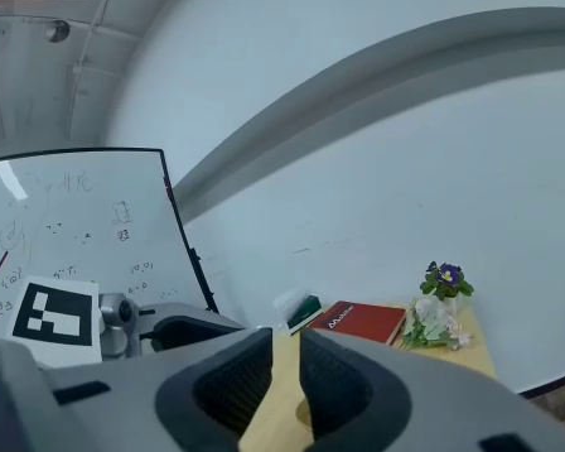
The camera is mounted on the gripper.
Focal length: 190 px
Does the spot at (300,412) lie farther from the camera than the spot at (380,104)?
no
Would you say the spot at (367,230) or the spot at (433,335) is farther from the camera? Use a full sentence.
Depth comparison of the spot at (367,230) and the spot at (433,335): the farther is the spot at (367,230).
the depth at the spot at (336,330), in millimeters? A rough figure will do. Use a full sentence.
In this image, the depth of the spot at (336,330) is roughly 477 mm.
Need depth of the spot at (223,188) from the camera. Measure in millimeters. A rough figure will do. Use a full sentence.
The distance between the lens and the spot at (223,188) is 918 mm.
